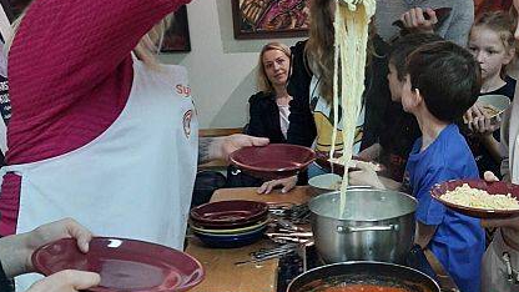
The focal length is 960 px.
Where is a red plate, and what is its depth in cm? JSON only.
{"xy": [124, 267], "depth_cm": 154.4}
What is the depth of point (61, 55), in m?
1.652
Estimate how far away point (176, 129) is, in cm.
200.1
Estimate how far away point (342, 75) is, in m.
2.086
